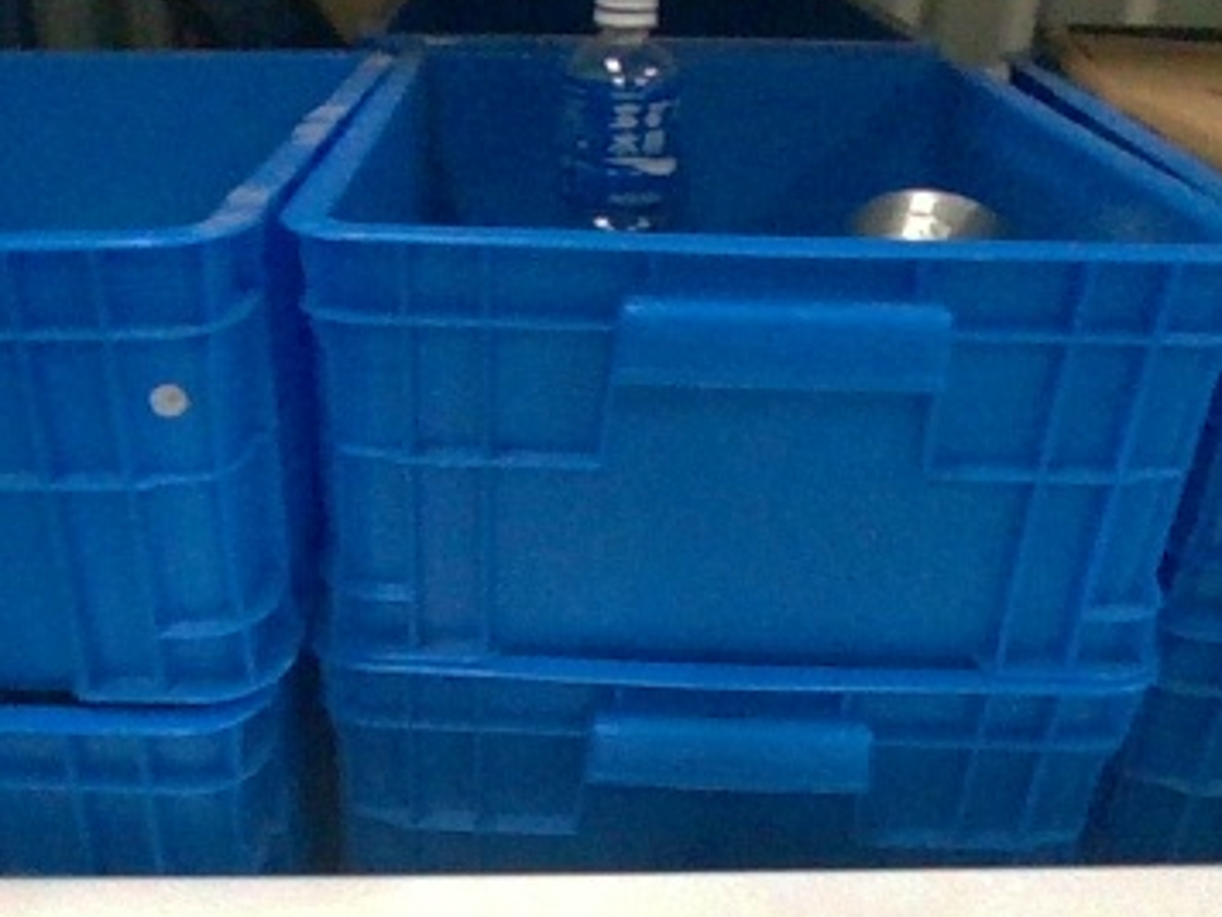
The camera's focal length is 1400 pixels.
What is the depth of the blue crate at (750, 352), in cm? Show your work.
True span ≈ 29.3 cm
Edges: (316, 339), (1219, 368)
Span in pixels = √((1219 - 316)² + (368 - 339)²) = 903 px
Distance = focal length · true span / span in pixels = 1400 · 29.3 / 903 = 45.4 cm
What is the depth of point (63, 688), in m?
0.475
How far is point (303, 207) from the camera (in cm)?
45.1
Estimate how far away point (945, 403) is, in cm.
45.3
